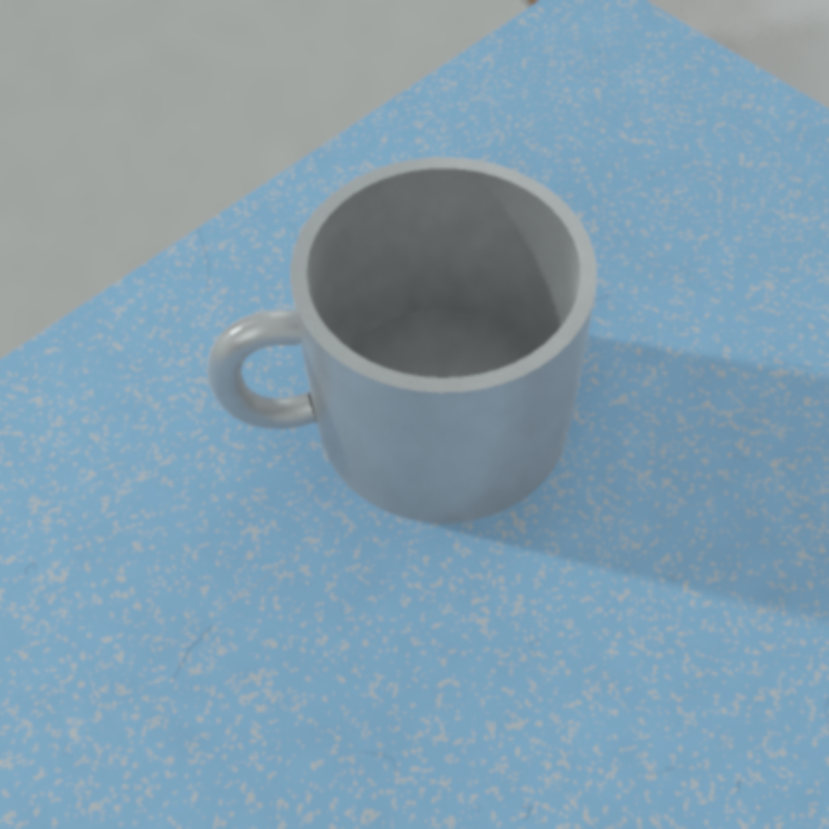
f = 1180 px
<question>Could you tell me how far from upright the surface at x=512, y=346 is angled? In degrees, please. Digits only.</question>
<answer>90</answer>
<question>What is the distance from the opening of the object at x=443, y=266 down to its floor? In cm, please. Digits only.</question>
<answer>6.5</answer>
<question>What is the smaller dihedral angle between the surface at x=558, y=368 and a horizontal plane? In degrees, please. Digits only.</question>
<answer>90</answer>
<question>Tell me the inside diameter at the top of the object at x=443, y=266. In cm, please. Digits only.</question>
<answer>7.6</answer>
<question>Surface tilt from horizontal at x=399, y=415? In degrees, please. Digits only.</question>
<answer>90</answer>
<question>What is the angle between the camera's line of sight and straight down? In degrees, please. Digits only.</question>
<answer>34</answer>
